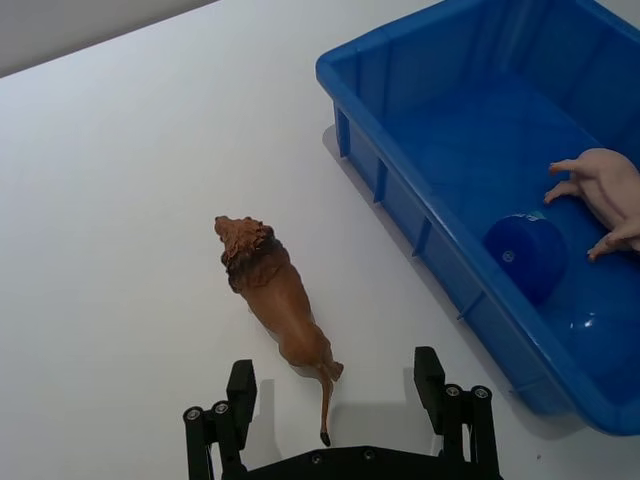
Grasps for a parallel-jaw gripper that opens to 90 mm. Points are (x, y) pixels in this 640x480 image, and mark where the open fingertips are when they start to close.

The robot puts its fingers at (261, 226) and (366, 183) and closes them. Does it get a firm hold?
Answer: No

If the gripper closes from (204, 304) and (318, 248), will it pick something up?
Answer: Yes

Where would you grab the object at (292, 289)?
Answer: [[249, 350], [332, 297]]

